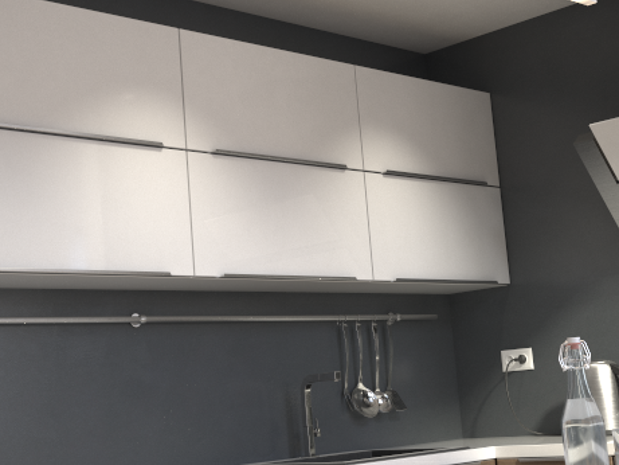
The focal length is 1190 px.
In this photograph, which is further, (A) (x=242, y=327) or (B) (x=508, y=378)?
(B) (x=508, y=378)

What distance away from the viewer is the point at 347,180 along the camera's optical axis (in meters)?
4.22

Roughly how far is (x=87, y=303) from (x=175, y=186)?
47cm

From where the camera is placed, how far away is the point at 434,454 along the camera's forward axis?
153 inches

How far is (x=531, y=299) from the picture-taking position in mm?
4752

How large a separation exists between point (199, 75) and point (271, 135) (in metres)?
0.34

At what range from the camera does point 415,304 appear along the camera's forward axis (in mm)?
4878

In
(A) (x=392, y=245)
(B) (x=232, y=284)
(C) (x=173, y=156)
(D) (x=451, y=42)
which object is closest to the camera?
(C) (x=173, y=156)

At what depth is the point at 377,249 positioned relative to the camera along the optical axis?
4278 mm

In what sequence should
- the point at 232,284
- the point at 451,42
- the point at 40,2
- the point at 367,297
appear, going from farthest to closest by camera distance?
the point at 451,42 > the point at 367,297 > the point at 232,284 > the point at 40,2

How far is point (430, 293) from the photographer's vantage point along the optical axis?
4.95 meters

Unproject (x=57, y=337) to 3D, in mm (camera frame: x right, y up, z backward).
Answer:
(-774, -323, -3641)

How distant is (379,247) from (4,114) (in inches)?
60.9

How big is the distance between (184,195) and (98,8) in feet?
2.50

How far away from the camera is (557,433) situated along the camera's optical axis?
464 cm

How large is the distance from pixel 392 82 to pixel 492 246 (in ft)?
2.62

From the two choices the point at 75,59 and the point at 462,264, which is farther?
the point at 462,264

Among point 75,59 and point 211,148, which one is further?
point 211,148

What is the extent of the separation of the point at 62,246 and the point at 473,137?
204 centimetres

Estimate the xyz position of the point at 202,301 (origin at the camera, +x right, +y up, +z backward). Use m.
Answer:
(-0.37, -0.24, -4.07)

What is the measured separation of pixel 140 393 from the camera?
3.83m

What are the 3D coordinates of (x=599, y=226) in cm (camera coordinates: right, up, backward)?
(110, 2, -455)

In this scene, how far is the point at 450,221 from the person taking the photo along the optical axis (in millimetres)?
4605
